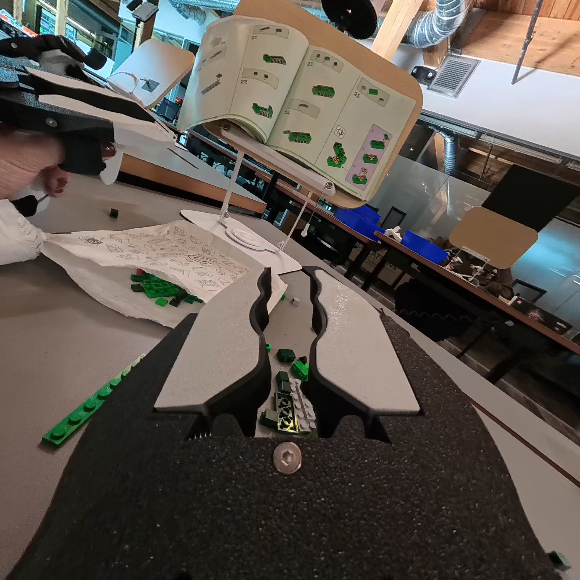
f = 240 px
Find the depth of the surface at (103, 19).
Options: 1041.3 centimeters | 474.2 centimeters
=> 474.2 centimeters
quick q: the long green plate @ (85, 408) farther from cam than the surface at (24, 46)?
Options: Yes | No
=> No
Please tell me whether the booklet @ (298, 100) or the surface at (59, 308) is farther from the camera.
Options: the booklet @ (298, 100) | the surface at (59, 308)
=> the booklet @ (298, 100)
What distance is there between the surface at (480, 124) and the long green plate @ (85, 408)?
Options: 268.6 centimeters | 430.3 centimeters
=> 430.3 centimeters
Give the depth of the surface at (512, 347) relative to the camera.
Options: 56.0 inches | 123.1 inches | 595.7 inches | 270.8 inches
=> 123.1 inches
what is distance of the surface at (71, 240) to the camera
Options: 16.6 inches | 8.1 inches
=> 8.1 inches
